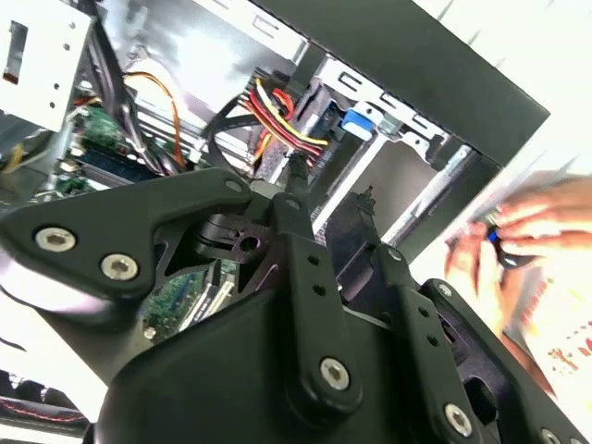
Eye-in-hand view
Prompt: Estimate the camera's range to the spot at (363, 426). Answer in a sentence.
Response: Relative to the camera, the spot at (363, 426) sits at a depth of 6.4 cm.

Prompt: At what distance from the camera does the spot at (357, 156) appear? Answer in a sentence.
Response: Measured from the camera, the spot at (357, 156) is 22.1 cm away.

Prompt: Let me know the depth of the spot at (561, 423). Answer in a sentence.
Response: The spot at (561, 423) appears at a camera distance of 8.1 cm.

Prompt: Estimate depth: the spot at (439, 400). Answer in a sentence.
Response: Relative to the camera, the spot at (439, 400) sits at a depth of 6.8 cm.

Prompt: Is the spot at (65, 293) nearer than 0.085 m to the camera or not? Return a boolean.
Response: true

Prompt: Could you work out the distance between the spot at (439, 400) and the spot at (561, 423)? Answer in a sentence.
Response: The spot at (561, 423) lies at a distance from the spot at (439, 400) of about 3.7 cm.

